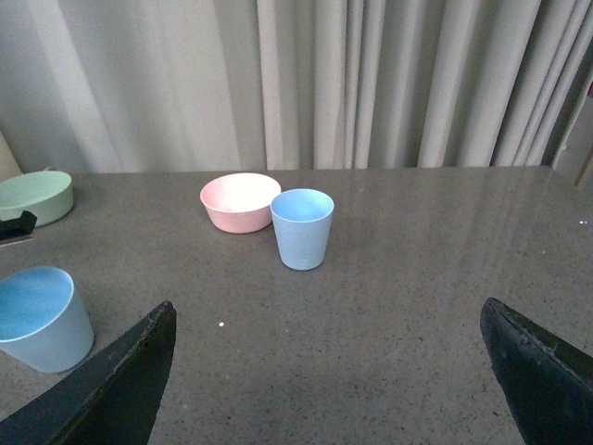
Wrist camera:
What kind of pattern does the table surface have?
Fine speckles
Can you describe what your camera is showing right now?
A dark speckled tabletop holds two light blue cups, a pink bowl and a pale green bowl in front of a pale curtain, with dark gripper fingers at the lower edges.
What's the z-distance of the point at (23, 275) from the camera in centimeters? Leave out the unit.
35.0
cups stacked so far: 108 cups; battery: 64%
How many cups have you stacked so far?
108 cups
Estimate the distance between the camera and the point at (81, 371). In centimeters, please. Leave out the unit.
7.1
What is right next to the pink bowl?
A light blue cup is right next to the pink bowl.
How far is the pale curtain at (371, 83) from where the picture was taken in centimeters? Leave out the unit.
61.2
